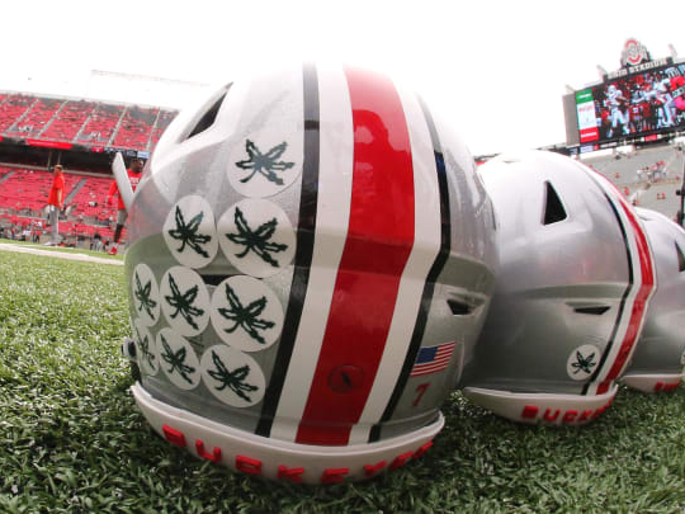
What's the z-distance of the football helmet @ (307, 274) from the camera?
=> 33.4 centimetres.
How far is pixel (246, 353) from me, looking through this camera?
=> 34.4 centimetres.
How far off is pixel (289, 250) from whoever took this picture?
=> 33.3 centimetres.
